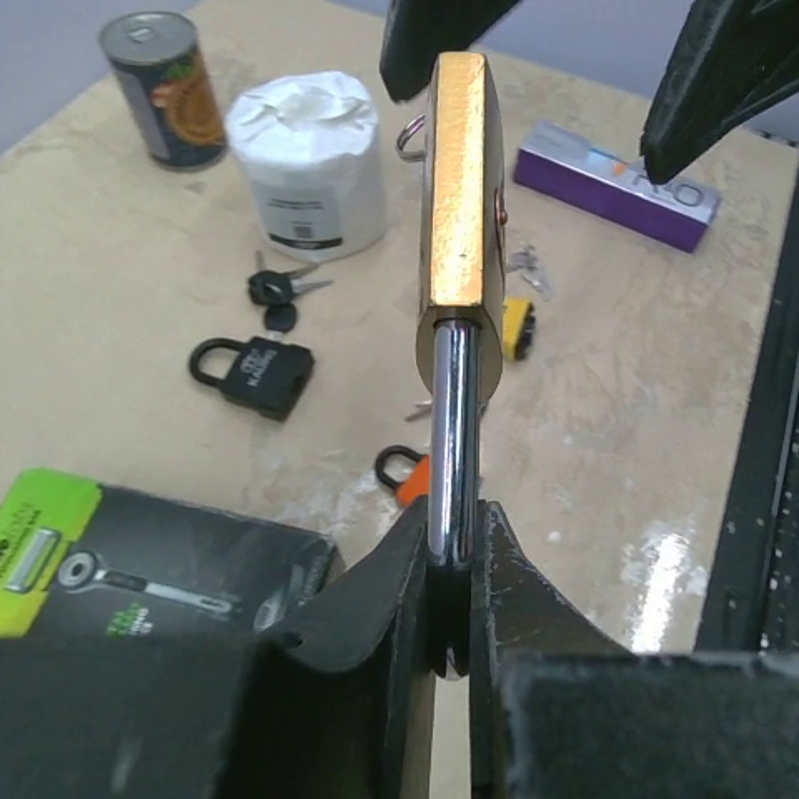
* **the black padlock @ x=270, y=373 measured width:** 2.0 inches
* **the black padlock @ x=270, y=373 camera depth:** 18.3 inches
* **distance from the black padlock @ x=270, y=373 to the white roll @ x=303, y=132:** 7.1 inches
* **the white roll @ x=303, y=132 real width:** 4.0 inches
